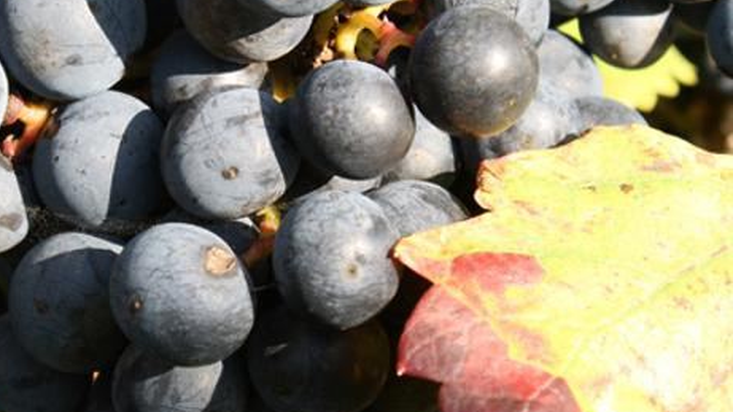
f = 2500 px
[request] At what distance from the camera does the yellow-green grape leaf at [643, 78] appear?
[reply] ~11.8 inches.
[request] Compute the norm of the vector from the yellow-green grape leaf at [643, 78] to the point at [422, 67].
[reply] ~3.0 inches.
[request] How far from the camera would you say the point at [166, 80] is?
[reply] ~9.4 inches.
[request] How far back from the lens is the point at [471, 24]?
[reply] ~9.0 inches.
